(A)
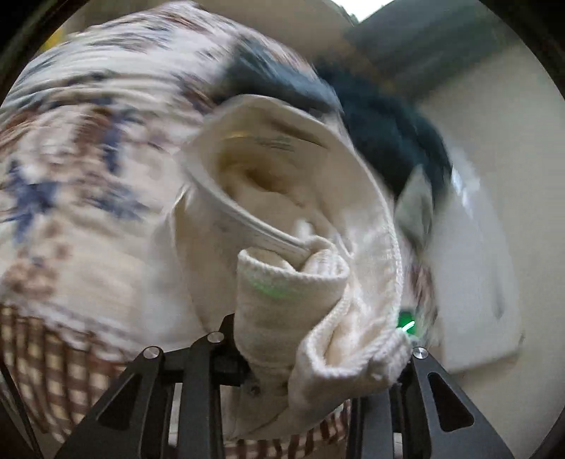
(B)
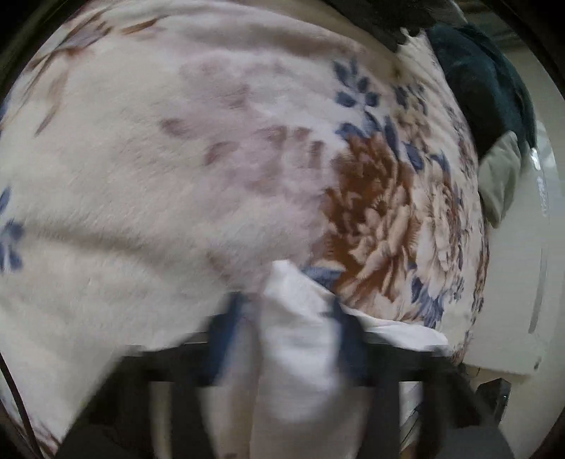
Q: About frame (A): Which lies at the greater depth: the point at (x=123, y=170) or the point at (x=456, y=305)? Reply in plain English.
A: That's the point at (x=456, y=305).
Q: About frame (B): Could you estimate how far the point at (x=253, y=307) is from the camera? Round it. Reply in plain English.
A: I'd say 4 inches.
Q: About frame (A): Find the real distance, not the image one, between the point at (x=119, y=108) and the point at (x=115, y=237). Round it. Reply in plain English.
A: 10 inches or so.
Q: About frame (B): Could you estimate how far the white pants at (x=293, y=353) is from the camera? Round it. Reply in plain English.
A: Around 4 inches.
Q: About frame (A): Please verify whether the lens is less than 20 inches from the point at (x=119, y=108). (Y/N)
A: Y
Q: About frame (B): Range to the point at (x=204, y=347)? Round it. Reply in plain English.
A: The point at (x=204, y=347) sits about 3 inches away.
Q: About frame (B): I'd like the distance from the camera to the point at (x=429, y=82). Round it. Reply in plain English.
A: Close to 10 inches.
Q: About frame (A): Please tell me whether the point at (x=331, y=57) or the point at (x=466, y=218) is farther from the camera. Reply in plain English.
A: The farther one is the point at (x=331, y=57).
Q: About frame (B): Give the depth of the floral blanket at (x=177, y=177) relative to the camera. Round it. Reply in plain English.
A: Its depth is about 3 inches.
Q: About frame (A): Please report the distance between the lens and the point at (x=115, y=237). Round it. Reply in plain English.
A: Maybe 8 inches.
